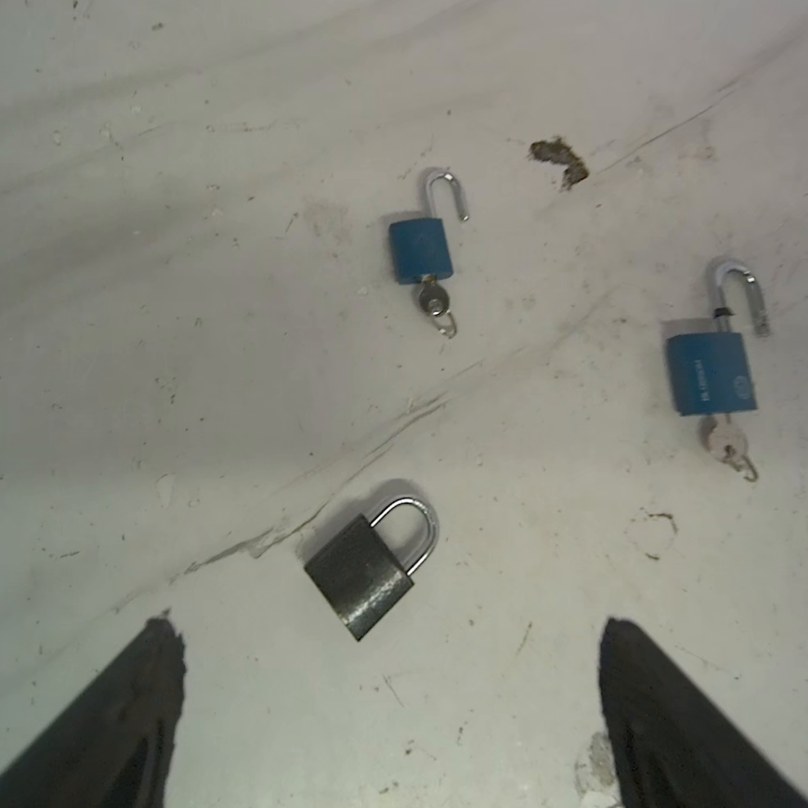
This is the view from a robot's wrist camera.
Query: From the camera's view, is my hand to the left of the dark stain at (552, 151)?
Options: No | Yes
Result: Yes
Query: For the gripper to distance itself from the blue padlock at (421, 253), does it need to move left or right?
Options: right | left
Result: left
